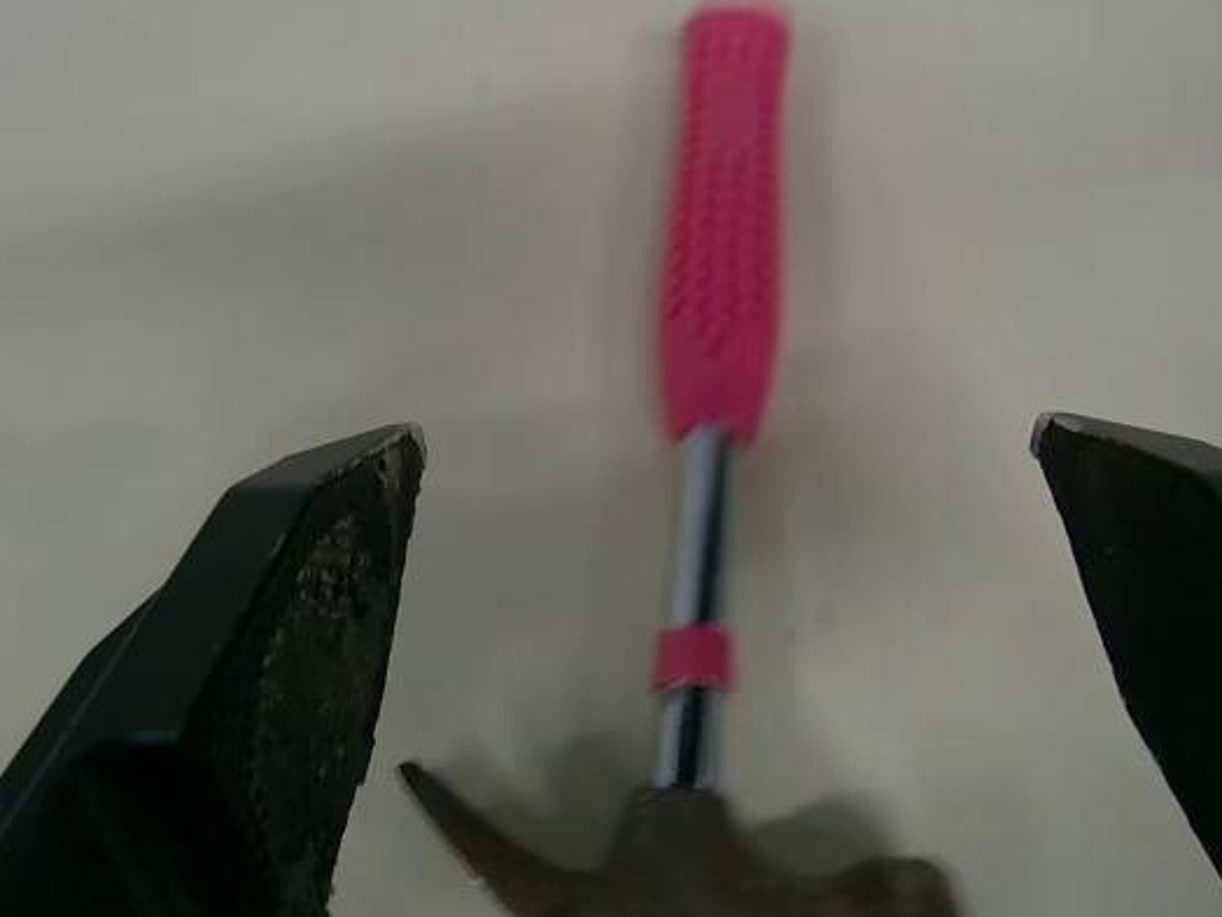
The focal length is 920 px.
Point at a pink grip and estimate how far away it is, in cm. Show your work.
Position in the image: (721, 285)
Endpoints: (671, 219), (778, 224)
Apparent size = √((778 - 671)² + (224 - 219)²) = 107 px
True size ≈ 2.1 cm
Depth = focal length · true size / apparent size = 920 · 2.1 / 107 = 18.1 cm
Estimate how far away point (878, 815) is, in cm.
13.1
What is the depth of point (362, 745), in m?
0.081
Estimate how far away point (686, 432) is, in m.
0.157
